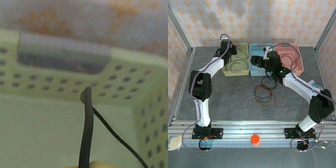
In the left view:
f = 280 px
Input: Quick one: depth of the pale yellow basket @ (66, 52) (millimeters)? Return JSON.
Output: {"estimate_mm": 230}
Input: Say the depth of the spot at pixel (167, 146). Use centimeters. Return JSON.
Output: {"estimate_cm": 24.4}
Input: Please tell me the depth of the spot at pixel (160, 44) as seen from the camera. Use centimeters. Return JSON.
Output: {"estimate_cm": 31.7}
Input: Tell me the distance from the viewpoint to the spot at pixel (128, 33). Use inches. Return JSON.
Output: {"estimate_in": 12.0}
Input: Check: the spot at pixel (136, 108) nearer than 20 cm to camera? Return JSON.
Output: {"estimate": false}
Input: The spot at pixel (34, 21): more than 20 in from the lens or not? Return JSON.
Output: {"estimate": false}
